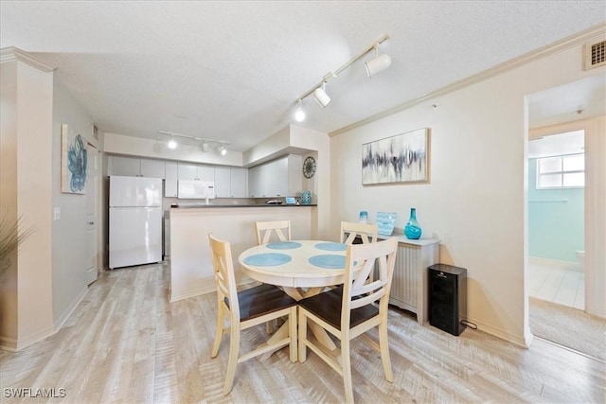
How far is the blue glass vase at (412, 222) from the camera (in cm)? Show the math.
Endpoints: (413, 207), (413, 240)
Real size: about 33.9 cm
Size in the image = 240 - 207 = 33 px
Focal length: about 220 px
Depth = focal length * real size / size in the image = 220 * 33.9 / 33 = 226.0 cm
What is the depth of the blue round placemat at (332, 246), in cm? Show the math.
Endpoints: (315, 245), (346, 247)
Real size: about 30.9 cm
Size in the image = sqrt((346 - 315)^2 + (247 - 245)^2) = 31 px
Depth = focal length * real size / size in the image = 220 * 30.9 / 31 = 219.3 cm
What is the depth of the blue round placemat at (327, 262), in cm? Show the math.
Endpoints: (308, 260), (345, 262)
Real size: about 27.1 cm
Size in the image = sqrt((345 - 308)^2 + (262 - 260)^2) = 37 px
Depth = focal length * real size / size in the image = 220 * 27.1 / 37 = 161.1 cm
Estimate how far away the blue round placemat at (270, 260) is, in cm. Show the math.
Endpoints: (243, 260), (291, 258)
Real size: about 36.7 cm
Size in the image = sqrt((291 - 243)^2 + (260 - 258)^2) = 48 px
Depth = focal length * real size / size in the image = 220 * 36.7 / 48 = 168.2 cm
